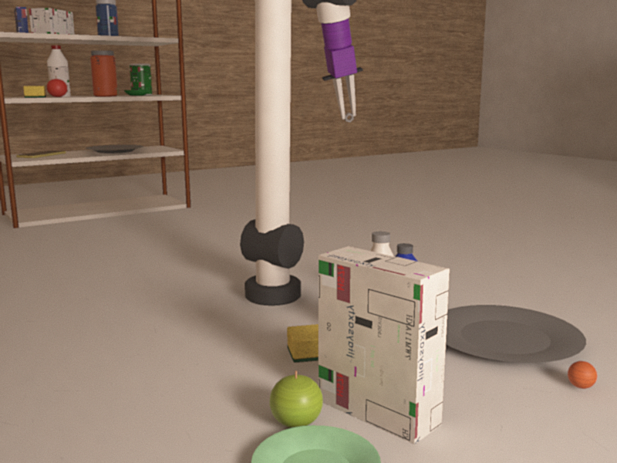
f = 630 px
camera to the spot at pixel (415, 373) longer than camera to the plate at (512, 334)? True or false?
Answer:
False.
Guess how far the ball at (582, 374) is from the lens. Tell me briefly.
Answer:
Maybe 89.6 centimetres.
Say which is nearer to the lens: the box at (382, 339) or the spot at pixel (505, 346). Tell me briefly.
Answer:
The box at (382, 339) is nearer the lens.
